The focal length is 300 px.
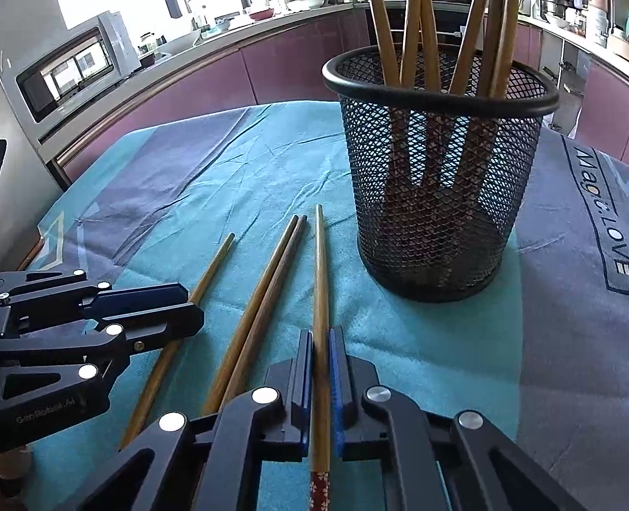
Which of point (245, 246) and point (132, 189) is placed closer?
point (245, 246)

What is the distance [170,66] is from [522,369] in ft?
2.978

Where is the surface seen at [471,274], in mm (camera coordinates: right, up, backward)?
(69, -8, -119)

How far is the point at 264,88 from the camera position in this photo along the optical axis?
40.43 inches

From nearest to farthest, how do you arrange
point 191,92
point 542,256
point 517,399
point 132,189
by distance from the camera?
1. point 517,399
2. point 542,256
3. point 132,189
4. point 191,92

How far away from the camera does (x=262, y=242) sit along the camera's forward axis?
0.179 meters

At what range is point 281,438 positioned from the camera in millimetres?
66

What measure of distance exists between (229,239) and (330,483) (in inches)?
5.78

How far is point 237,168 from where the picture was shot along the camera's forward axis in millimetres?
243

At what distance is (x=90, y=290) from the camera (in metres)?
0.125

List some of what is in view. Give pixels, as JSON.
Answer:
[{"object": "black mesh holder", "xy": [438, 201]}]

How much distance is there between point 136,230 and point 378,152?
0.213 metres

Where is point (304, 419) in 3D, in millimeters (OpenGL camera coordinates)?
(-3, -45, -73)

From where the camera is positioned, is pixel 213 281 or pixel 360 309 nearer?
pixel 360 309

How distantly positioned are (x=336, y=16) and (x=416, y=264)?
2071 mm

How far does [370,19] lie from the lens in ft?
5.235

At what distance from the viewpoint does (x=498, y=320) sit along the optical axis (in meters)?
0.117

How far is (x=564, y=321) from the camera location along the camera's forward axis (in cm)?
10.5
